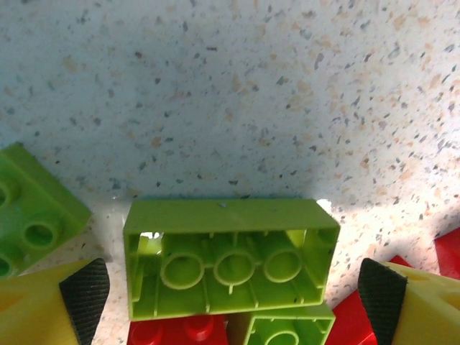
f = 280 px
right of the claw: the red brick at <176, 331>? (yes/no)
no
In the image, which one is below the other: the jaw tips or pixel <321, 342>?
In the image, pixel <321, 342> is below the jaw tips.
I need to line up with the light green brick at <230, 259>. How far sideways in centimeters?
The horizontal offset in the image from the tool tip to the light green brick at <230, 259> is 0.1 cm to the left.
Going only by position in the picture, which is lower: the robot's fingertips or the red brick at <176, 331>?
The red brick at <176, 331> is lower in the picture.
